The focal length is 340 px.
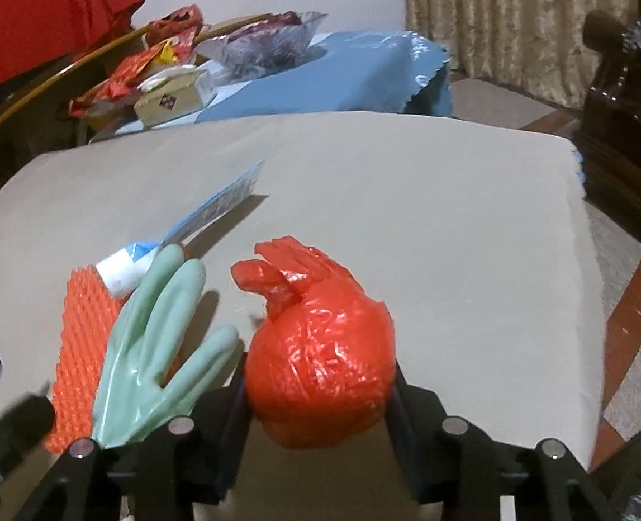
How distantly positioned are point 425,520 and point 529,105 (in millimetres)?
1921

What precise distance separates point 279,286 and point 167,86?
507mm

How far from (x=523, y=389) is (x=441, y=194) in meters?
0.147

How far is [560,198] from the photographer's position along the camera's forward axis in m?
0.218

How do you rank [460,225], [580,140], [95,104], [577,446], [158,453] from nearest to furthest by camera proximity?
[158,453]
[577,446]
[460,225]
[95,104]
[580,140]

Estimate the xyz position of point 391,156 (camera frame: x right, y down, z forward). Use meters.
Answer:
(0.060, -0.089, 0.278)

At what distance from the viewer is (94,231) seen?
305 millimetres

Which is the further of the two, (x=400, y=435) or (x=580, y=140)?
(x=580, y=140)

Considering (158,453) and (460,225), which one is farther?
(460,225)

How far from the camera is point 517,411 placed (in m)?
0.125

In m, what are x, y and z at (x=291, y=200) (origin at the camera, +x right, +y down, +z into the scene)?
(-0.022, -0.045, 0.258)

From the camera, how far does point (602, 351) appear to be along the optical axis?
14.0cm

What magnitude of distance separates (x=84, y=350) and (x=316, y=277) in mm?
169

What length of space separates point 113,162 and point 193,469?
505 mm

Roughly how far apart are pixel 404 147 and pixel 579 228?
16.3 cm

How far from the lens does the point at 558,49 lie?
1214 mm

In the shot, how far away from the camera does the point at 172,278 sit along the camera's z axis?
0.169 m

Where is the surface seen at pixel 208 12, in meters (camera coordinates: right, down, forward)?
(-0.548, -1.245, 1.307)

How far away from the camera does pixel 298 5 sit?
152.5 cm

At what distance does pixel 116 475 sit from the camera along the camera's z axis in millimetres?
58

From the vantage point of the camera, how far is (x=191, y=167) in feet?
1.118

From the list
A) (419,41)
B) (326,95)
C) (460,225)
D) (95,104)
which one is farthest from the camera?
(419,41)
